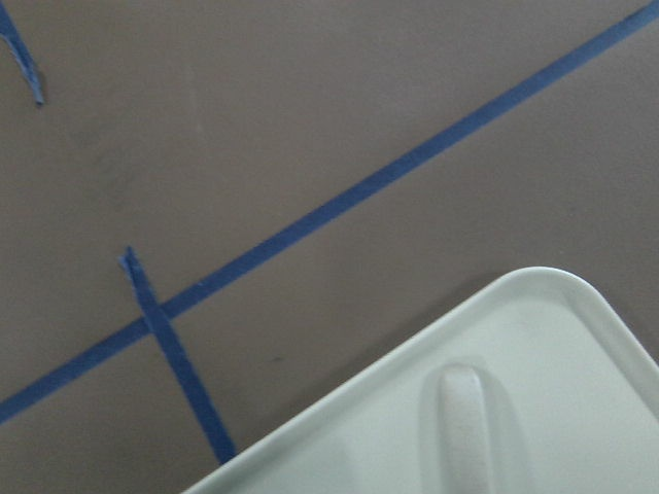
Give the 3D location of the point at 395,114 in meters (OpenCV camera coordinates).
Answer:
(0.036, -0.074, 0.261)

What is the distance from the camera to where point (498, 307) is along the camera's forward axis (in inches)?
9.12

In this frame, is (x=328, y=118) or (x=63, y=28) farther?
(x=63, y=28)

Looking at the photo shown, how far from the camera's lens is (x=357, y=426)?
0.222 meters

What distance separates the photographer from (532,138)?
25.3 centimetres

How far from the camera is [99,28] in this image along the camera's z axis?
0.285 m

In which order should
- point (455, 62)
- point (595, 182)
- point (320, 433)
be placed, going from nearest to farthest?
point (320, 433), point (595, 182), point (455, 62)

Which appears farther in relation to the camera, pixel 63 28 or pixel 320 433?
pixel 63 28

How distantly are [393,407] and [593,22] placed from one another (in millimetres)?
238

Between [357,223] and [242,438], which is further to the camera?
[357,223]

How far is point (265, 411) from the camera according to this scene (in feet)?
0.745

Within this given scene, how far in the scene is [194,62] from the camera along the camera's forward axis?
0.275 metres

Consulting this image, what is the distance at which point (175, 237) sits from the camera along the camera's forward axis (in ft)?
0.821

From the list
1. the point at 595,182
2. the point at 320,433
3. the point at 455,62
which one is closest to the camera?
the point at 320,433

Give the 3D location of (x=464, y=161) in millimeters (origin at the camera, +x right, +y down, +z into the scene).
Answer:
(71, -47, 252)

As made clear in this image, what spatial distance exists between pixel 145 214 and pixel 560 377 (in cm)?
22.2

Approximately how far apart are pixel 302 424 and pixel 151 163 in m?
0.159

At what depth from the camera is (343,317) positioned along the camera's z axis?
236mm

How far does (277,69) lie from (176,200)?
0.306 feet

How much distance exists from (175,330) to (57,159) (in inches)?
4.73

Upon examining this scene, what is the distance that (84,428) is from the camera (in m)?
0.230

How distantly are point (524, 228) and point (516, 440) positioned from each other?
10.1 cm

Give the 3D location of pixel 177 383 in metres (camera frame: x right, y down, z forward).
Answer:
(-0.074, 0.065, 0.233)
